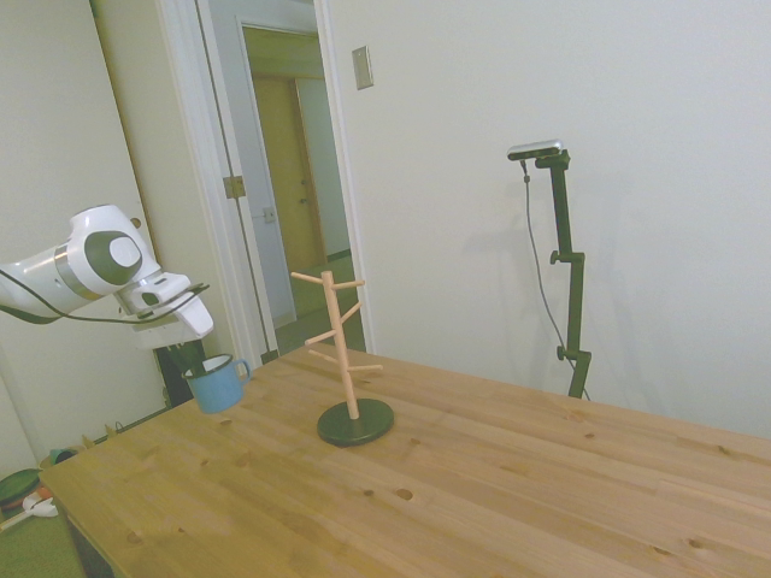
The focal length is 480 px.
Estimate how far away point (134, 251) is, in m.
0.73
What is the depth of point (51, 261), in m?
0.67
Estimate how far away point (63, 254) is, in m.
0.67
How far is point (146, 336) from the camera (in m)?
0.85
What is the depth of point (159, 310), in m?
0.78
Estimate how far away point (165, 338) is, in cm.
82.9
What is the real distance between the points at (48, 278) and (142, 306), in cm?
13.9
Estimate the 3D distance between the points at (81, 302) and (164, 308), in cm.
11.5
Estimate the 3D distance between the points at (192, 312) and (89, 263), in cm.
16.6
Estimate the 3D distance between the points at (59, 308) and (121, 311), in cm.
17.8
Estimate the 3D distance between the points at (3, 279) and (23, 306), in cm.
4.7
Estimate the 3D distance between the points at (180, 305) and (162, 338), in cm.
10.9
